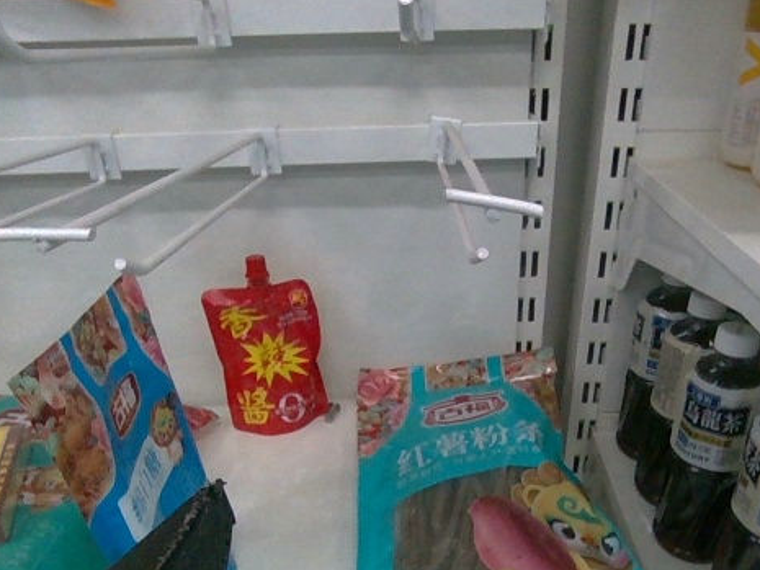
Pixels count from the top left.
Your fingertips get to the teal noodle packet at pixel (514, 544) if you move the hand four centimetres right, twenty-six centimetres down and twenty-five centimetres forward.
